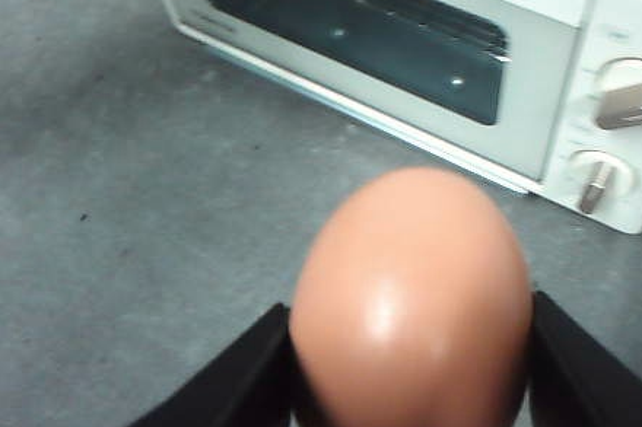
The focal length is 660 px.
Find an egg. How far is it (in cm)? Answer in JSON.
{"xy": [410, 324], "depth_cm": 9.1}
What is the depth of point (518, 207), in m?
0.437
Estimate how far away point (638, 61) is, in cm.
28.2
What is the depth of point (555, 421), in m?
0.097
